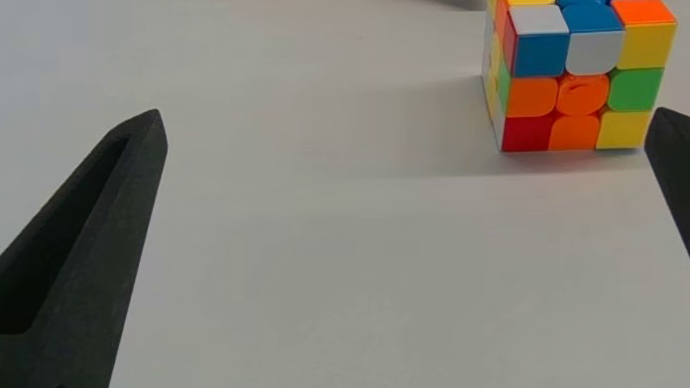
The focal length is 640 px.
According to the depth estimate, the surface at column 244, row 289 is 216 millimeters from the camera.
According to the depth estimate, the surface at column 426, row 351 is 194 millimeters from the camera.
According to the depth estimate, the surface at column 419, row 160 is 255 millimeters from the camera.
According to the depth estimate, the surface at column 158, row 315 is 211 millimeters from the camera.
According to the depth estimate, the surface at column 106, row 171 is 103 millimeters from the camera.
